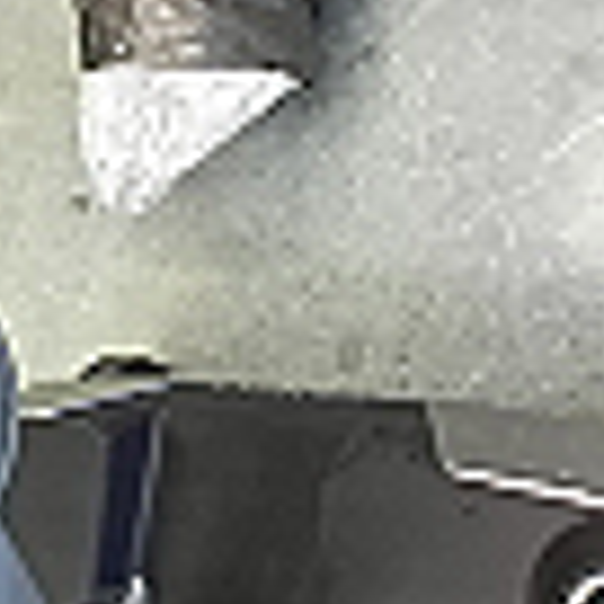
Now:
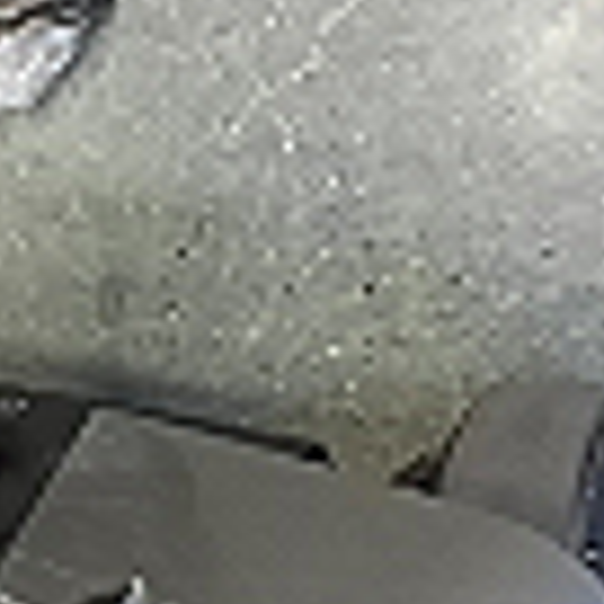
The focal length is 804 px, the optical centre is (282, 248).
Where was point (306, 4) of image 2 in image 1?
[530, 144]
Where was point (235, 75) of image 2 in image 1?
[470, 190]
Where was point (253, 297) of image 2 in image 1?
[477, 349]
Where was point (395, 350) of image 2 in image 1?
[596, 386]
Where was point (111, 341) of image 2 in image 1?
[344, 386]
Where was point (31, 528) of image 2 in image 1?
[439, 450]
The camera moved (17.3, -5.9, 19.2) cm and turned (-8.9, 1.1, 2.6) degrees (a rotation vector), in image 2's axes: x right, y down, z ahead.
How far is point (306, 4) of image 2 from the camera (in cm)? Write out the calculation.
Match in image 1: (530, 144)
Lens distortion: small
With the camera's turn undone = (530, 144) rotated by (8.9, -1.1, -2.6) degrees = (513, 3)
Disparity in x = 513 - 306 = 207 px
Pixels from centre = 513 - 282 = 231 px
Depth = (focal length * move right - pixels from centre * move ahead) / disparity = (804 * 17.3 - 231 * 19.2) / 207 = (13909.2 - 4435.2) / 207 = 9474 / 207 = 45.8 cm
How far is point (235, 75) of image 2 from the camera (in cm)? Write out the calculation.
Match in image 1: (470, 190)
Lens distortion: small
With the camera's turn undone = (470, 190) rotated by (8.9, -1.1, -2.6) degrees = (452, 54)
Disparity in x = 452 - 235 = 217 px
Pixels from centre = 452 - 282 = 170 px
Depth = (focal length * move right - pixels from centre * move ahead) / disparity = (804 * 17.3 - 170 * 19.2) / 217 = (13909.2 - 3264) / 217 = 10645.2 / 217 = 49.1 cm
